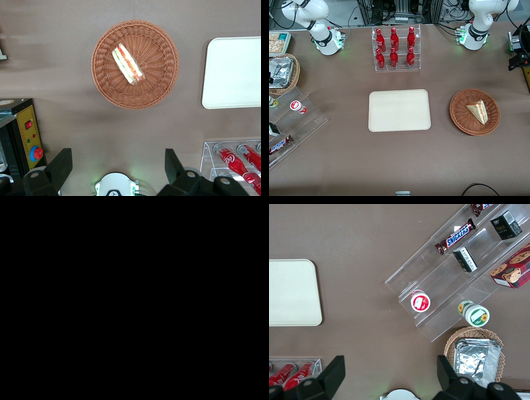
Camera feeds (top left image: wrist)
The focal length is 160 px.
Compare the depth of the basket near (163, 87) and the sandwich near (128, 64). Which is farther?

The basket, I'd say.

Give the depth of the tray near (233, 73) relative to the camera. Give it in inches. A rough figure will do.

Roughly 24 inches.

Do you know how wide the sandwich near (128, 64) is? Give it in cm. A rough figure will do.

My estimate is 5 centimeters.

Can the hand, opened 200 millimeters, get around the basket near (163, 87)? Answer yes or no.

no

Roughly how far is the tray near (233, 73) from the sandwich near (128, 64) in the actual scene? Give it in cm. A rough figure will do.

Somewhere around 41 centimeters.

